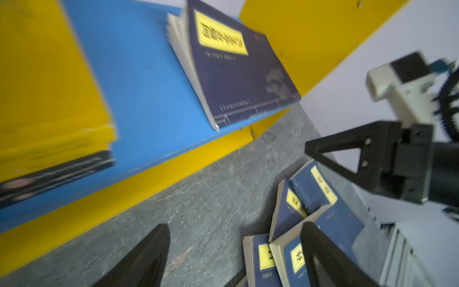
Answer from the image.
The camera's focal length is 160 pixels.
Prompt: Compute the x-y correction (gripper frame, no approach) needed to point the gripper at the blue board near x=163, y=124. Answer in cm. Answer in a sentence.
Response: Move 6.4 centimeters to the left and 3.2 centimeters up.

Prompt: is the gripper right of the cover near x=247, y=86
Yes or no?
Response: No.

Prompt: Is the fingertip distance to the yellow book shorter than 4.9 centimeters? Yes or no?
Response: No.

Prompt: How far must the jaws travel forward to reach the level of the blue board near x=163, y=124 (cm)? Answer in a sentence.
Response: It's 8.2 centimeters.

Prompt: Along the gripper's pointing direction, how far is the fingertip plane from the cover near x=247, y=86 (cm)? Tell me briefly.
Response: Still 16.3 centimeters.

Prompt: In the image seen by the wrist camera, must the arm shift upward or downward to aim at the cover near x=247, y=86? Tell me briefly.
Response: Up in the wrist-cam view.

